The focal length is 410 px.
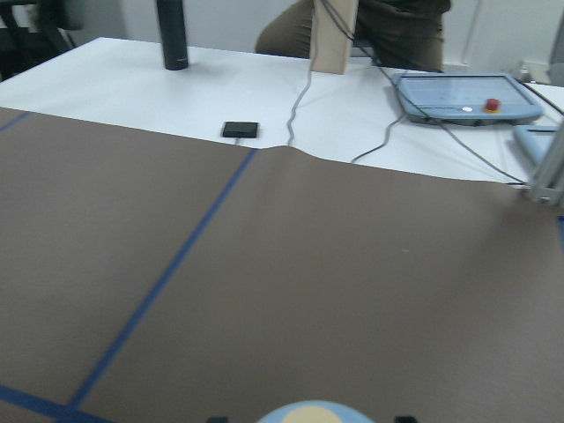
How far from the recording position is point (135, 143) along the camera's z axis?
0.621m

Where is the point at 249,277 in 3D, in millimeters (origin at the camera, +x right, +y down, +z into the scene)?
(-33, 65, 414)

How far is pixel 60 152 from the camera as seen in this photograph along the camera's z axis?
0.597 metres

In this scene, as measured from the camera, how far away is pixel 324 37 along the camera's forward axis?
40.52 inches

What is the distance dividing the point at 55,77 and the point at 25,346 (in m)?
0.890

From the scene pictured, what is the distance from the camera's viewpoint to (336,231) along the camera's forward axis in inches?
18.48

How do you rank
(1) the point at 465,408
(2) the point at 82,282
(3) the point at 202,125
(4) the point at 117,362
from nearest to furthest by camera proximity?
(1) the point at 465,408, (4) the point at 117,362, (2) the point at 82,282, (3) the point at 202,125

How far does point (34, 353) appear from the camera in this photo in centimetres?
34.6

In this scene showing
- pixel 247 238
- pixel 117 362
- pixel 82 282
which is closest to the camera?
pixel 117 362

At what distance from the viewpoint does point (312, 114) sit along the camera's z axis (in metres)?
0.903

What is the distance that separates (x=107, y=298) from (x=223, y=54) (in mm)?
938

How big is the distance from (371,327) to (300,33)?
1061 mm

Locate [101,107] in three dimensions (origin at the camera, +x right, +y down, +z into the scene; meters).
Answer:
(-0.393, -0.230, 0.892)

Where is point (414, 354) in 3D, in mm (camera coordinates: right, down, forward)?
(113, 121, 350)

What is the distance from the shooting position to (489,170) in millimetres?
718

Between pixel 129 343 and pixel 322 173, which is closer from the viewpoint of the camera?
pixel 129 343

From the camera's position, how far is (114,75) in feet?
3.416

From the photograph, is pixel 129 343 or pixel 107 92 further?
pixel 107 92

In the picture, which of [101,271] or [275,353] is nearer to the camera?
[275,353]

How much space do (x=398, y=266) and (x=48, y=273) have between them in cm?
36.1

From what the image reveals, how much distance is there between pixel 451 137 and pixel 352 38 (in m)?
0.391

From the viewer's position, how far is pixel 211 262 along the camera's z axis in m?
0.429

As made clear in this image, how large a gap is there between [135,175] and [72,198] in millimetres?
82
